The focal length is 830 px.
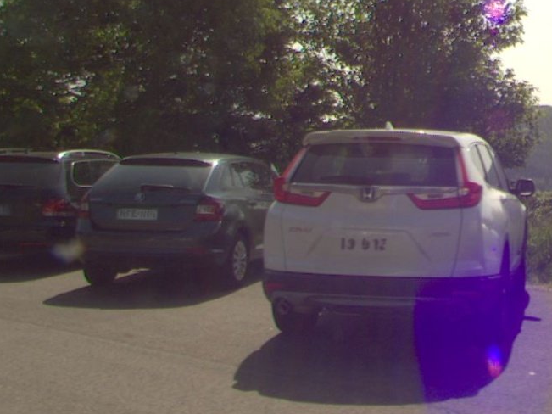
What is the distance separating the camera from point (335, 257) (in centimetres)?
607

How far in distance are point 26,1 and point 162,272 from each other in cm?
944

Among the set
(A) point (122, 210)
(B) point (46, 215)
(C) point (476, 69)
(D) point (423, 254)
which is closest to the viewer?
(D) point (423, 254)

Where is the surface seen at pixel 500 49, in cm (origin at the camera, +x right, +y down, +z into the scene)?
(538, -364, 1951)

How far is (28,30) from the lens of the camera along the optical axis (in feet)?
65.8

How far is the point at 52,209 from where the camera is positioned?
36.4ft

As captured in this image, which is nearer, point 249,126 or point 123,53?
point 249,126

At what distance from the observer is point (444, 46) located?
19.0 metres

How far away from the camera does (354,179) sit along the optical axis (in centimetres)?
690

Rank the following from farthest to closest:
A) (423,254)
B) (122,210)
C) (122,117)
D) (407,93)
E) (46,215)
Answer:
(122,117) → (407,93) → (46,215) → (122,210) → (423,254)

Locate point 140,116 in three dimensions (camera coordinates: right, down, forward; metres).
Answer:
(-2.65, -1.79, 18.05)

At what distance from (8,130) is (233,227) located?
12681mm

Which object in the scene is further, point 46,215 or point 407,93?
point 407,93

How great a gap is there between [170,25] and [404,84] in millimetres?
5648

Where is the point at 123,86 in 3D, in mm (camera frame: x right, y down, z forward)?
(-3534, -2803, 21323)

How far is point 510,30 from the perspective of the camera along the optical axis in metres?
18.7

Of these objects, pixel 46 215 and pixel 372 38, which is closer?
pixel 46 215

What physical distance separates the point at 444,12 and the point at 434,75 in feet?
4.61

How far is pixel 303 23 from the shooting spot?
63.6ft

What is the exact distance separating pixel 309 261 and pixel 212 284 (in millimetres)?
3933

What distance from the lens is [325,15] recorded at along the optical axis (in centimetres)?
1917

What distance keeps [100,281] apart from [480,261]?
211 inches

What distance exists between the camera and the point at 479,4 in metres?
18.7
